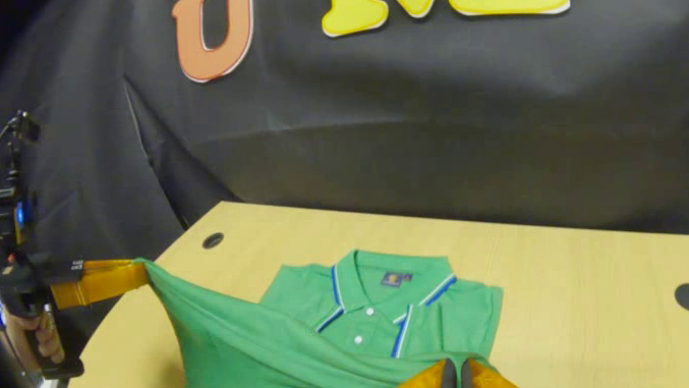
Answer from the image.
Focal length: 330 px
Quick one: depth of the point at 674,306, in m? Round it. That's 0.21 m.
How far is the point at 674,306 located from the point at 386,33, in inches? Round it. About 22 in.
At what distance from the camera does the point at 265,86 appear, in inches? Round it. It's about 22 in away.
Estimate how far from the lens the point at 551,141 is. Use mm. Its depth is about 357 mm.
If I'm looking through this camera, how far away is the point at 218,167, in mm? About 763 mm.
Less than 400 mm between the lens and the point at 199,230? no
